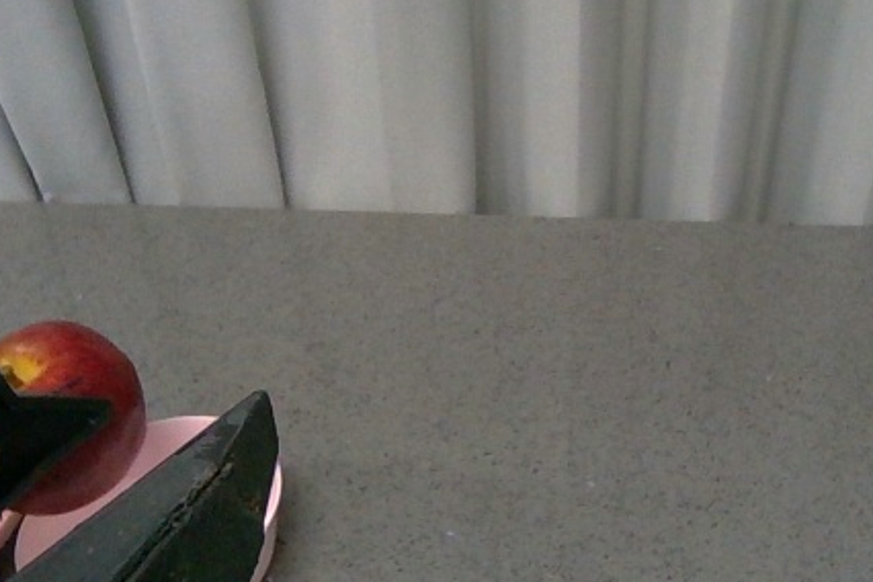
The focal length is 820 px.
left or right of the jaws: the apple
Left.
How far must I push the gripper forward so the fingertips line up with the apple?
19.7 centimeters.
